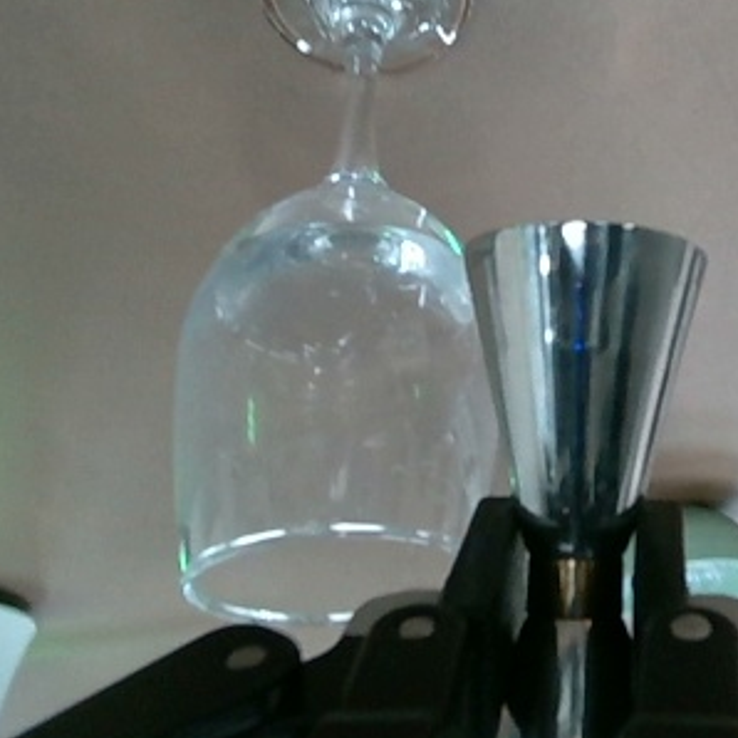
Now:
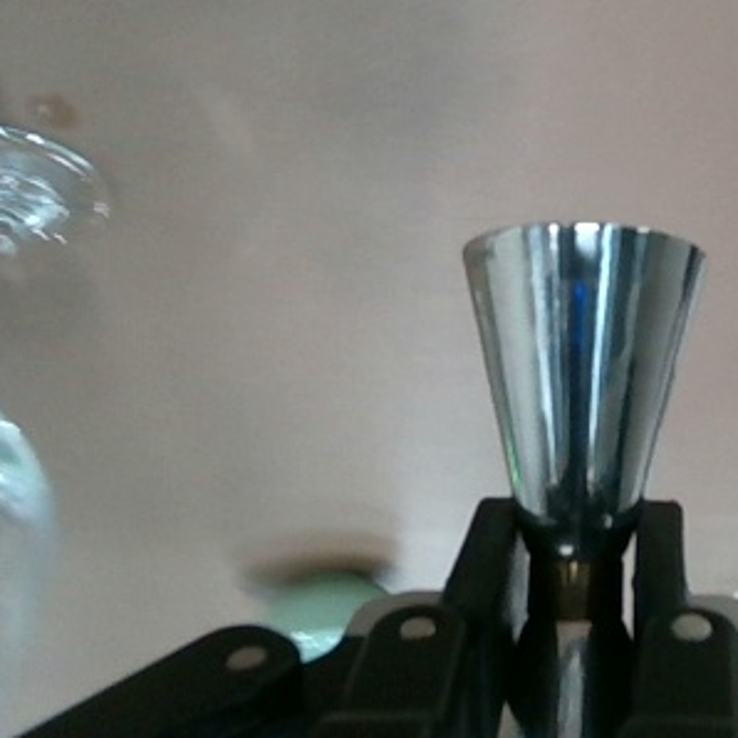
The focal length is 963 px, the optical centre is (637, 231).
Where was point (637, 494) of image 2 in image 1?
on the gripper
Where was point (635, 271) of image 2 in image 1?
moved
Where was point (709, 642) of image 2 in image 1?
on the gripper
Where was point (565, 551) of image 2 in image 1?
moved
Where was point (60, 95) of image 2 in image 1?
out of view
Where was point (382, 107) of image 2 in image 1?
out of view
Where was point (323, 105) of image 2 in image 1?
out of view
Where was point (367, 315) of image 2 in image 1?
out of view
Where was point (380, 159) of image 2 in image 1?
out of view
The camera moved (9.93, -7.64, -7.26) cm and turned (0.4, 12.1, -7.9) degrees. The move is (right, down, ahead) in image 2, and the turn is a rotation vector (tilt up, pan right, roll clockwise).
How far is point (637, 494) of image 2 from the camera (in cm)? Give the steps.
In image 1: it moves with the camera, so can't triangulate
Estimated depth ≈ 14.5 cm
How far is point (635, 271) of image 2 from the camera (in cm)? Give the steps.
In image 1: it moved, so can't triangulate
Estimated depth ≈ 13.8 cm
